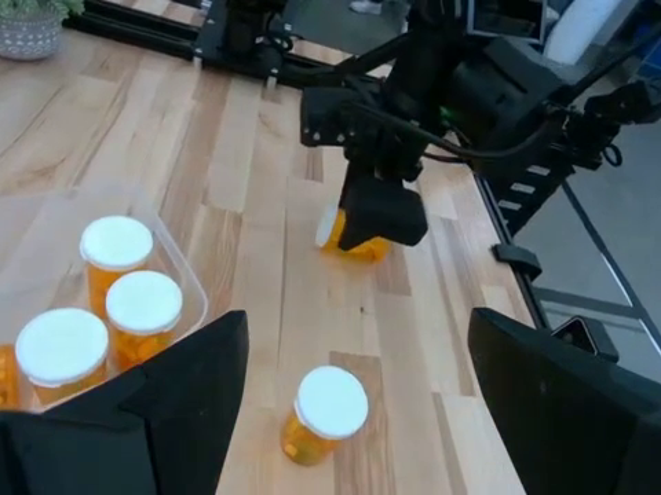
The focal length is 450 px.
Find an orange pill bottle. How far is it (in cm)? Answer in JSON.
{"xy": [329, 410], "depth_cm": 27.0}
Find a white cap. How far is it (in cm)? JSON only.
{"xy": [64, 337], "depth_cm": 21.9}
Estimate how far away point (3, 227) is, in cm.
36.4
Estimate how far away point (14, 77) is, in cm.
49.6
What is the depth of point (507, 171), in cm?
29.8
